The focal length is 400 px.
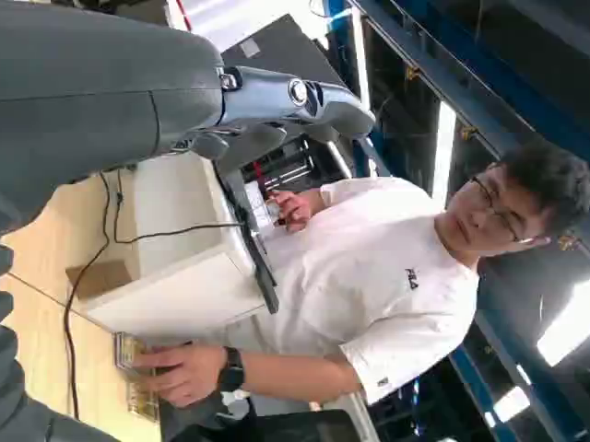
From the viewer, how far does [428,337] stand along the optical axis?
2.474 ft

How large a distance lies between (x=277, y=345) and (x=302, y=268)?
0.559ft

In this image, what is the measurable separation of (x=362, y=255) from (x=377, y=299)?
0.094 metres

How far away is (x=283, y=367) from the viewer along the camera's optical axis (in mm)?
707

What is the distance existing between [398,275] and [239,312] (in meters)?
0.324

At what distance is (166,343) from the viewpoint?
0.704m

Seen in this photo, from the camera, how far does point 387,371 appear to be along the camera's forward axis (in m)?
0.736

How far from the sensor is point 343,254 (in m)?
0.837

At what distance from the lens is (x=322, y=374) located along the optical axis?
71.5 centimetres

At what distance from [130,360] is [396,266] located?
0.520 m

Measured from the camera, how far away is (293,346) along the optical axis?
2.725 ft

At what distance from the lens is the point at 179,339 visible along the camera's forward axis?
0.710m

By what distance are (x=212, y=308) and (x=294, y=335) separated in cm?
23.0

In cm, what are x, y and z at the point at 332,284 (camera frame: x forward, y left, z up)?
(82.6, -7.5, -13.0)

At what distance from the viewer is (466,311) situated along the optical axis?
79.6cm

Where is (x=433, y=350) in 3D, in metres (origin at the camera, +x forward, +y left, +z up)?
(0.759, -0.258, -0.242)

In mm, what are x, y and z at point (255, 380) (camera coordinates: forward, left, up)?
(692, 69, -279)
